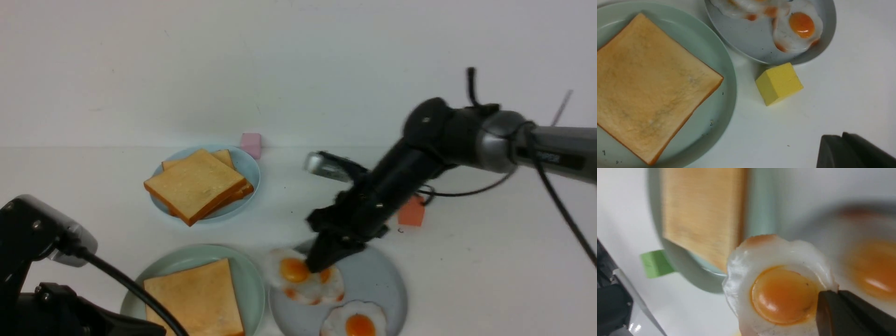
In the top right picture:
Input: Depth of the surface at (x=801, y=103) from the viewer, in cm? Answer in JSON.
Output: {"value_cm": 34.5}
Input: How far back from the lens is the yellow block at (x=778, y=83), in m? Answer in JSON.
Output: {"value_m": 0.303}
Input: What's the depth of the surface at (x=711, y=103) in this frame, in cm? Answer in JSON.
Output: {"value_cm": 30.4}
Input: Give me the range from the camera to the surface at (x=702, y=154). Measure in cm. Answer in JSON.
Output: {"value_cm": 26.3}
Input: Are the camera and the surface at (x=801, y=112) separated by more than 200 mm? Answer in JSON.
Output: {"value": true}
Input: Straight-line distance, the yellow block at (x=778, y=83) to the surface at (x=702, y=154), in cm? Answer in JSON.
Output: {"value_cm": 11.2}
